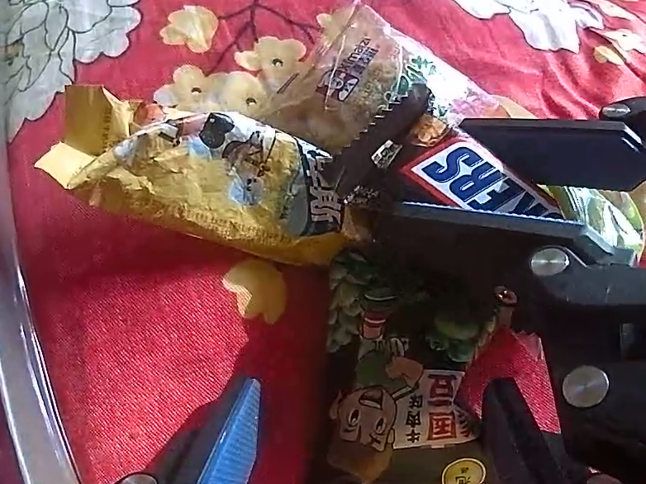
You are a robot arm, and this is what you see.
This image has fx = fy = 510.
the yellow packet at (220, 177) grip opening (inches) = 1.2
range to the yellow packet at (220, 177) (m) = 0.119
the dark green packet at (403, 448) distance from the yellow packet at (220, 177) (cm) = 7.8
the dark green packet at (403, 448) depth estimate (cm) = 11.3
